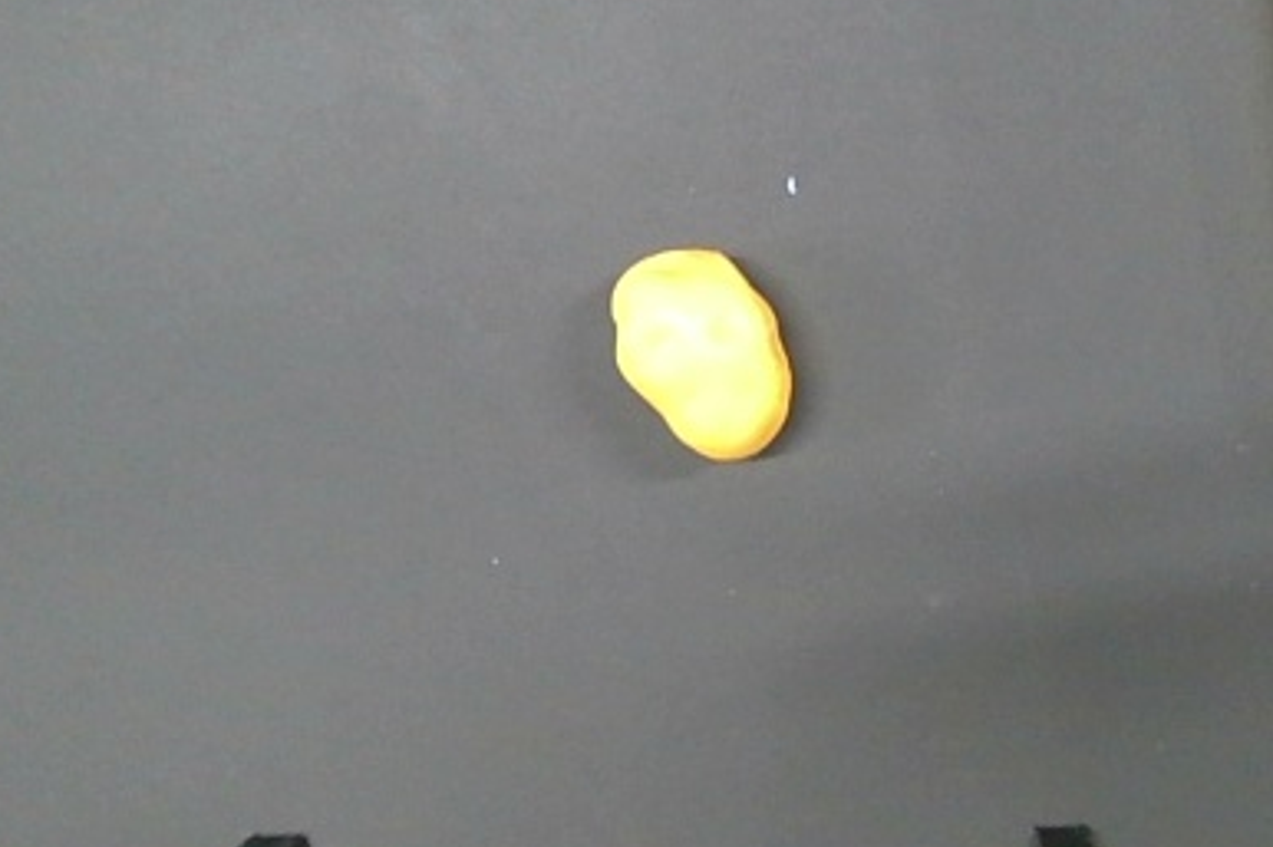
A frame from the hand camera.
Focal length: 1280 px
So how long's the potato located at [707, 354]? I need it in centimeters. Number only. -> 9.5
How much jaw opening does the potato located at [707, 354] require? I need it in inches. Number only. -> 2.6
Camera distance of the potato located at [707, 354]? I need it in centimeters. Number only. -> 51.8
